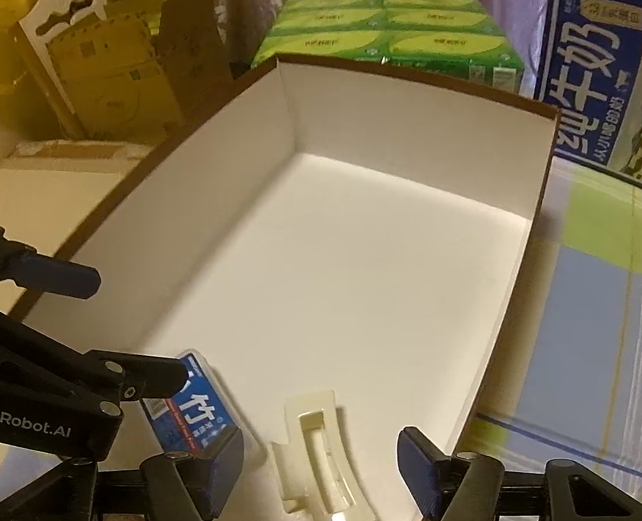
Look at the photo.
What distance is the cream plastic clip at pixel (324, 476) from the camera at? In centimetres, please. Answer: 24 centimetres.
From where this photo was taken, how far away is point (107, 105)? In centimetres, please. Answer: Around 103 centimetres.
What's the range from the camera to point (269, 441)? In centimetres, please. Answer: About 26 centimetres.
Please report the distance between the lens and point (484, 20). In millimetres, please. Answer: It's about 441 millimetres away.
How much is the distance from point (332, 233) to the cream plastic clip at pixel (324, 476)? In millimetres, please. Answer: Just about 200 millimetres.
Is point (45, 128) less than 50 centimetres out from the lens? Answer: no
